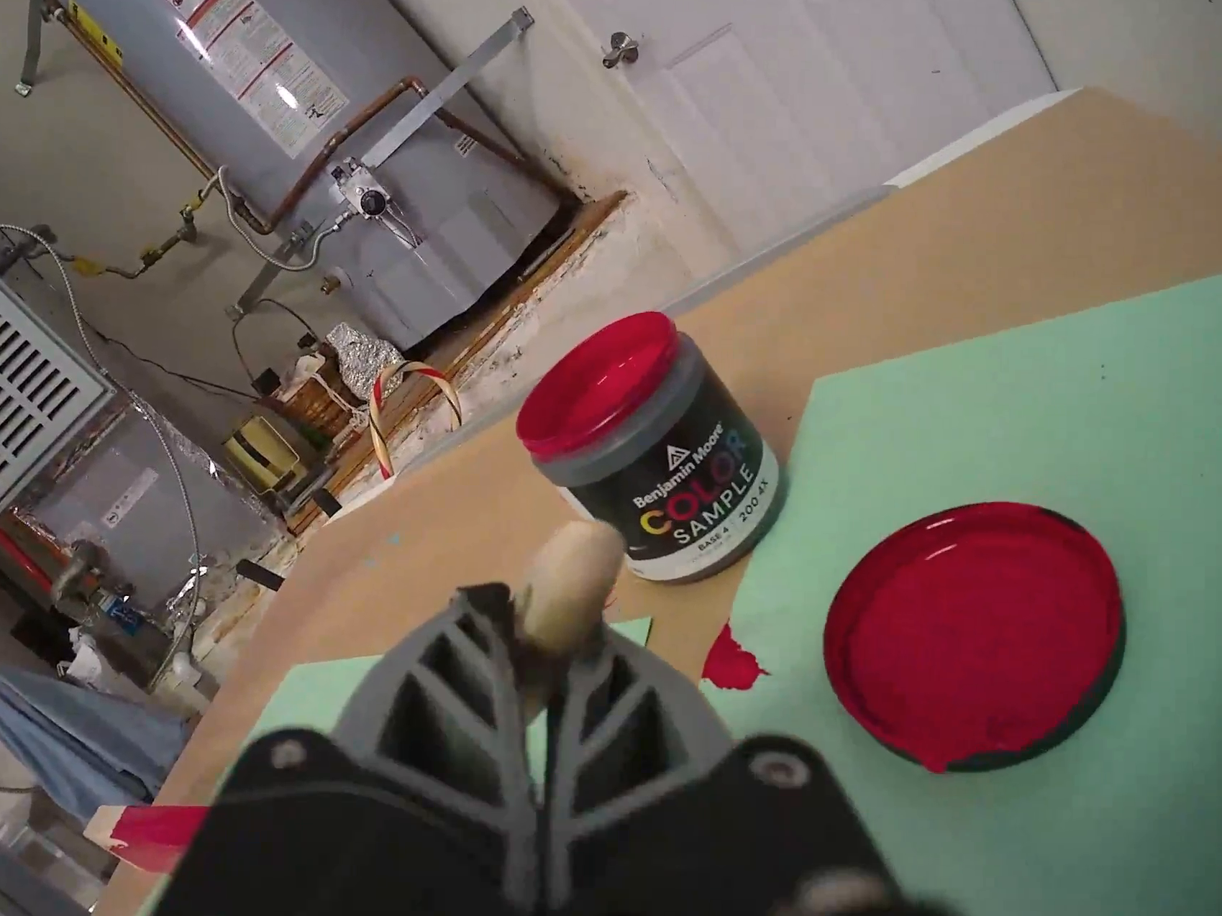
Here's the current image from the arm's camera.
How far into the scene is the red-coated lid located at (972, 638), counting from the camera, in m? ~0.159 meters
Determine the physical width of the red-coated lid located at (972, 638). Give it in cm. ~7.1 centimeters
